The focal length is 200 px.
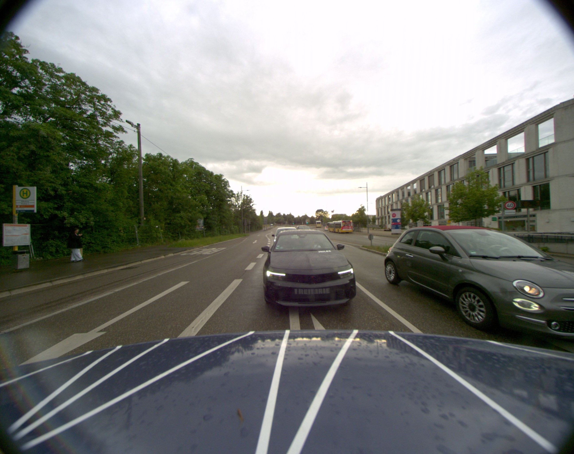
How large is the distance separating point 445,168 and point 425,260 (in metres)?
54.3

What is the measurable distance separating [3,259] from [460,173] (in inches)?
2282

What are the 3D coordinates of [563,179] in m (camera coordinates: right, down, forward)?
(32.15, -5.76, 23.55)

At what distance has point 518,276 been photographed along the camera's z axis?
272cm

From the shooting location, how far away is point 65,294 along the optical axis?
5.96 metres

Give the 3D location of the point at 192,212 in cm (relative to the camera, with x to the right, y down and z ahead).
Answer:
(-1257, -228, 2664)

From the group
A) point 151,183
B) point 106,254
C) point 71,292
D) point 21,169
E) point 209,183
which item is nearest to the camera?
point 71,292

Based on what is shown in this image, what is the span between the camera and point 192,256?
13415 mm

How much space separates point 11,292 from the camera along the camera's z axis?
5.78 metres

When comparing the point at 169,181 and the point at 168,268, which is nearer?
the point at 168,268

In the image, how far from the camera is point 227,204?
44.4 meters

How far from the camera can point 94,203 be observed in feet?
43.6

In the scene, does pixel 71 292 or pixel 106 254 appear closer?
pixel 71 292

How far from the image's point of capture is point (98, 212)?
14.0m

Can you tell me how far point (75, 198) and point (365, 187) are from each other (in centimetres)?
4079

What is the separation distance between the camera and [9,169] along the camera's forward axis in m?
8.36

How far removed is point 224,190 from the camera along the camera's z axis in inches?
1462

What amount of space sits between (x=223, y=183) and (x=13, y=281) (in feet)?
116

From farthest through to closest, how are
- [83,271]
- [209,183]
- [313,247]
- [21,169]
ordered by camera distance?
1. [209,183]
2. [21,169]
3. [83,271]
4. [313,247]

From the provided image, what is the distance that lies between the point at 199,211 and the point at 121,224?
40.2 feet

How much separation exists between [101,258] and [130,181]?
843 centimetres

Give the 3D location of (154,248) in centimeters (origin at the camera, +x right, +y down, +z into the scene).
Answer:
(-1146, 167, 1731)

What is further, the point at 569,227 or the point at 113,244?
the point at 569,227
